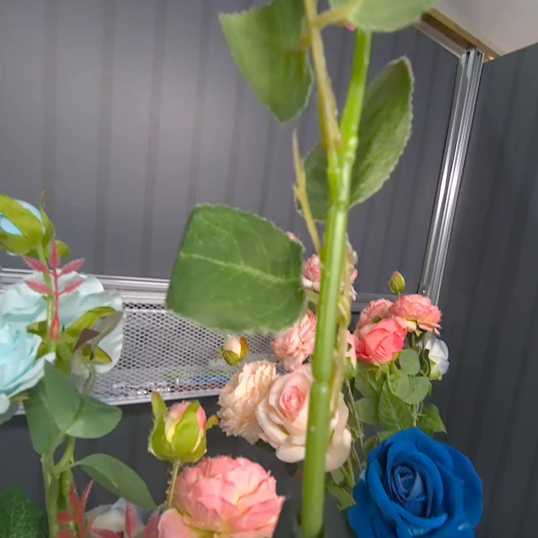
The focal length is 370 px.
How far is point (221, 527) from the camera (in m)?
0.187
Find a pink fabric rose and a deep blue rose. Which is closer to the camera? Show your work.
Pink fabric rose: pixel (293, 349), depth: about 41.4 cm
Deep blue rose: pixel (418, 491), depth: about 20.5 cm
Depths: 20.5 < 41.4
Answer: deep blue rose
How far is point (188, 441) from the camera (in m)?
0.199
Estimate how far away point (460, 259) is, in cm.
78.7
